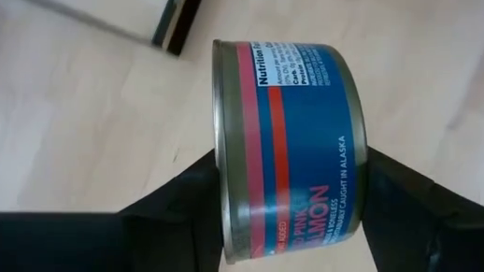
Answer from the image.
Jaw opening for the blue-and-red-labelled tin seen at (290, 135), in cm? Maybe 4.3 centimeters.
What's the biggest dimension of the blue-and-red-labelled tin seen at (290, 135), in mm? Probably 66 millimeters.
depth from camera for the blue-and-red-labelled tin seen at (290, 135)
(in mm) It's about 85 millimeters away.
